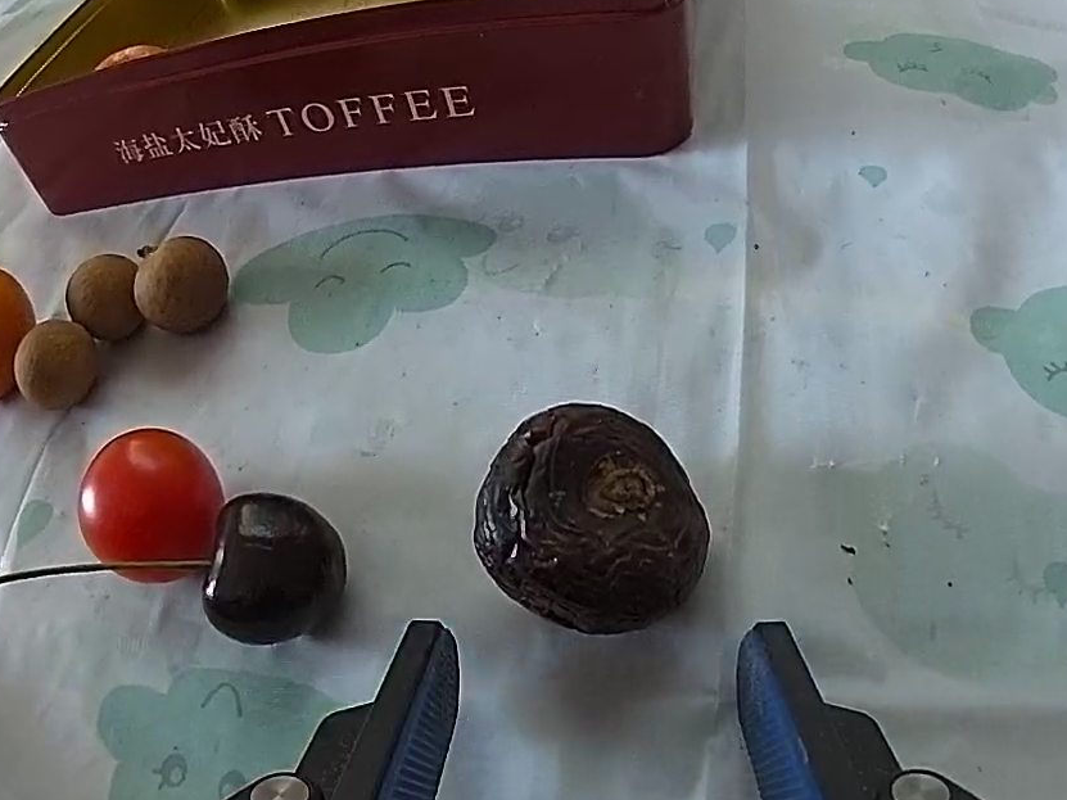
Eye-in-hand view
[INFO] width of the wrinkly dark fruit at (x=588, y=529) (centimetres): 4
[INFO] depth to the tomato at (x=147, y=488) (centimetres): 13
